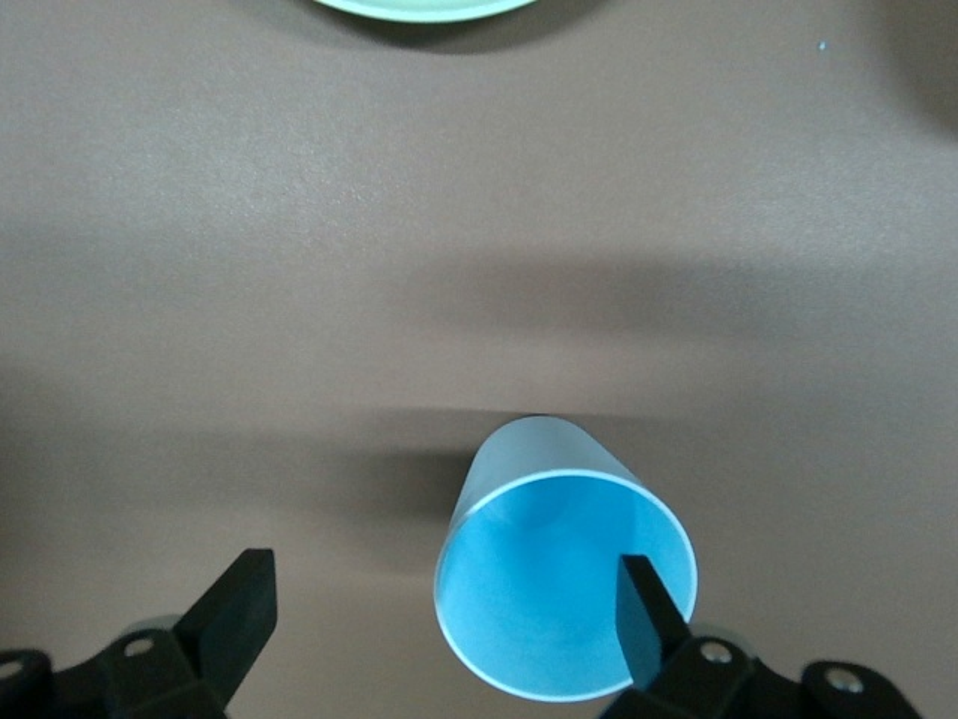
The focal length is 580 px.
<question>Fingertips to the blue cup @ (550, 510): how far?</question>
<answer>approx. 9.5 cm</answer>
